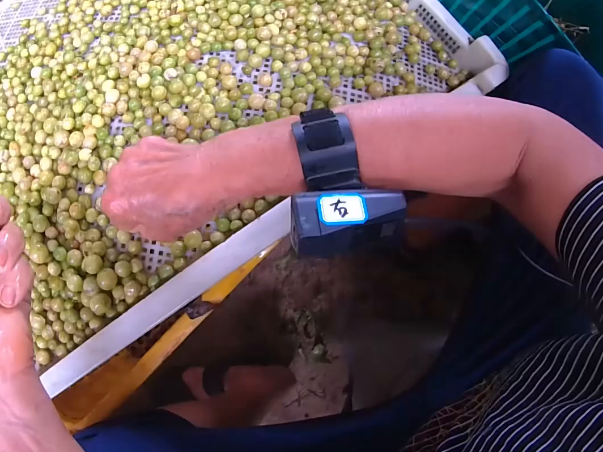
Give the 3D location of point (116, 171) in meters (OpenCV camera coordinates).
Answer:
(-0.138, -0.043, 0.234)

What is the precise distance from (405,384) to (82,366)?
38.4 centimetres

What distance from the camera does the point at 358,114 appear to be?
0.214m

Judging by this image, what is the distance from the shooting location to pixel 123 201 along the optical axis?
0.739ft

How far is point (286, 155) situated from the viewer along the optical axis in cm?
21.8

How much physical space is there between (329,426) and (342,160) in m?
0.284

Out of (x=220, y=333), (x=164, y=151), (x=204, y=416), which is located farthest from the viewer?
(x=220, y=333)

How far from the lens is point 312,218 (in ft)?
0.634

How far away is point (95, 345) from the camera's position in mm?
258

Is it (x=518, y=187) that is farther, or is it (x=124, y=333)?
(x=124, y=333)

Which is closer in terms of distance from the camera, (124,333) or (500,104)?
(500,104)

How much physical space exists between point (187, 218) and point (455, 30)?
40.4 centimetres

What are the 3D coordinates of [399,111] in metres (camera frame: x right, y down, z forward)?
(0.064, -0.073, 0.210)

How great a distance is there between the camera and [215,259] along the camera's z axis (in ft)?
0.934

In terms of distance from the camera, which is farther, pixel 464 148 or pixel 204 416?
pixel 204 416

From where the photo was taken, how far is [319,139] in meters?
0.209

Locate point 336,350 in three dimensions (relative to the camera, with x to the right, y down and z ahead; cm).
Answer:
(7.1, 24.0, 64.3)

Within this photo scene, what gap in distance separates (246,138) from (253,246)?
0.330 ft

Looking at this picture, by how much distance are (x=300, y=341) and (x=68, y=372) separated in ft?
1.482

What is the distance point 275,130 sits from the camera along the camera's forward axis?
22.5cm

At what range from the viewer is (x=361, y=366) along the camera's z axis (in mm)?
572

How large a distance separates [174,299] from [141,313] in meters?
0.033

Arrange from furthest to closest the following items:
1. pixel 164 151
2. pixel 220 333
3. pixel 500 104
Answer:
pixel 220 333 > pixel 164 151 > pixel 500 104
